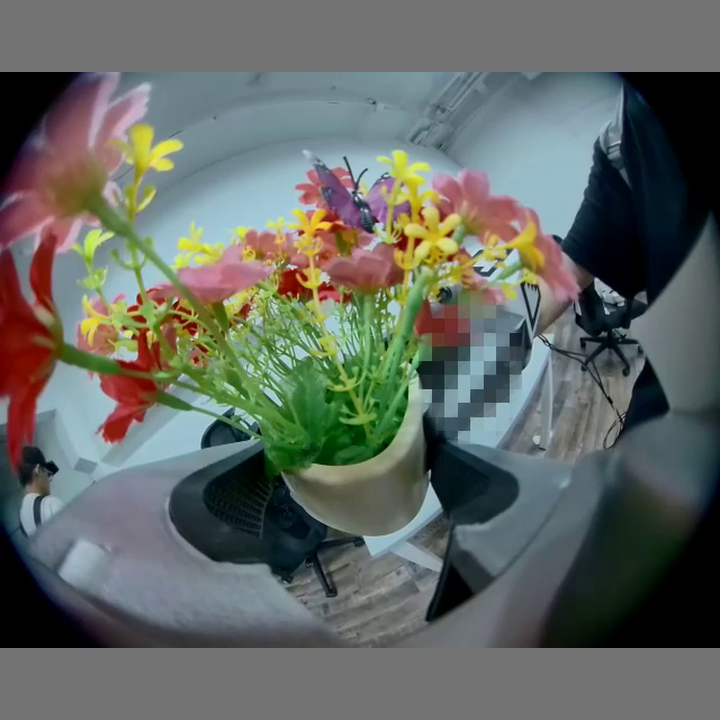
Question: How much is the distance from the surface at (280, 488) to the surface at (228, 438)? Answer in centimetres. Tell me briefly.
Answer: Just about 41.9 centimetres.

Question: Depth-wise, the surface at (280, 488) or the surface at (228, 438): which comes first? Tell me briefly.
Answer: Pretty sure it's the surface at (228, 438).

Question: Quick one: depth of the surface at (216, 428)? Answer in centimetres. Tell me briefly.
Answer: Roughly 55.8 centimetres.

